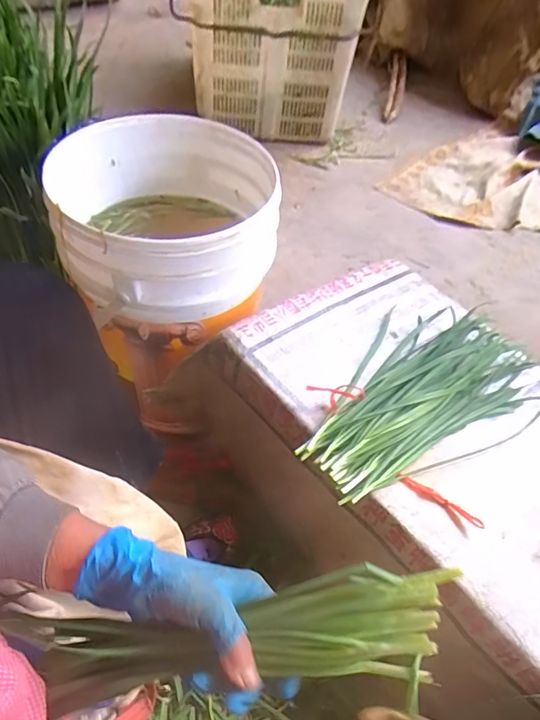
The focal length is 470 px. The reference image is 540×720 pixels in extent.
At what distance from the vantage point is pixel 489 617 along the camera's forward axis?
0.420 meters

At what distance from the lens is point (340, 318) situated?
701mm

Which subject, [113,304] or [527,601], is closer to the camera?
[527,601]

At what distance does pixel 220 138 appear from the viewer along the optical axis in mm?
786

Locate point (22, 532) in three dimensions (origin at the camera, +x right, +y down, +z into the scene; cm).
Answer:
(-16.3, 11.7, 28.2)

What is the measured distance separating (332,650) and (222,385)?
0.446m

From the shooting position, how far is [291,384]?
0.607 m

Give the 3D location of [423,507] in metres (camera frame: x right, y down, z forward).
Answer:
(0.168, 0.171, 0.501)

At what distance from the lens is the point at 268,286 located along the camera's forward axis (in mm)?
1222

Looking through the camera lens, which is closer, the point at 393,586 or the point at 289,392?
the point at 393,586

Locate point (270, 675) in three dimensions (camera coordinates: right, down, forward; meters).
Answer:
(0.001, 0.203, 0.258)

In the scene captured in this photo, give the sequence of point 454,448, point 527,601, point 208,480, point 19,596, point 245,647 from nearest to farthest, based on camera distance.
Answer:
point 245,647, point 19,596, point 527,601, point 454,448, point 208,480

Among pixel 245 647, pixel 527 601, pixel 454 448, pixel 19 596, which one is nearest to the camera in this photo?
pixel 245 647

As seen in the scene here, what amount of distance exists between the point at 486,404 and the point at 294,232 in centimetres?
81.5

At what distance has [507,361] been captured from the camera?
666 millimetres

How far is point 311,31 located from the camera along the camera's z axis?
146.6 cm

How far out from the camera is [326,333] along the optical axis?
26.57 inches

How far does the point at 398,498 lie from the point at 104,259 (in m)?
0.435

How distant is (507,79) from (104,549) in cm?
194.4

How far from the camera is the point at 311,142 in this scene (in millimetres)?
1628

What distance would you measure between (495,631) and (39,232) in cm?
83.6

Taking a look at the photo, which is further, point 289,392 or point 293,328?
point 293,328

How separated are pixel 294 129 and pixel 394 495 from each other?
1333mm
